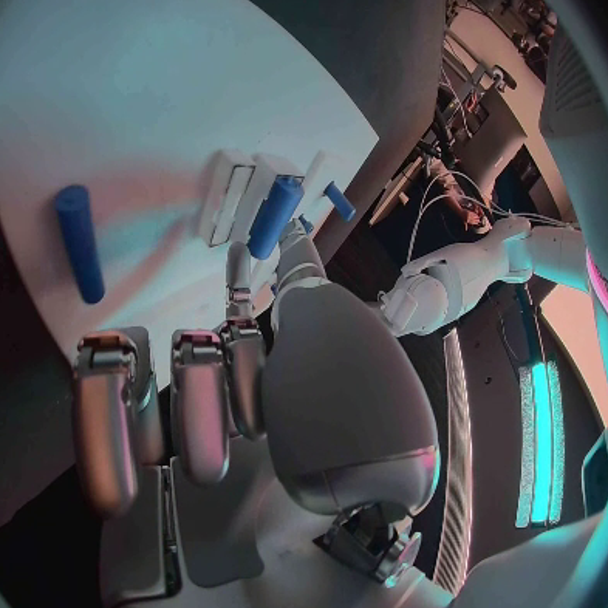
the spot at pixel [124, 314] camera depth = 0.118 meters
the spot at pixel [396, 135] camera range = 0.355 meters
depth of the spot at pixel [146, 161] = 0.069 meters
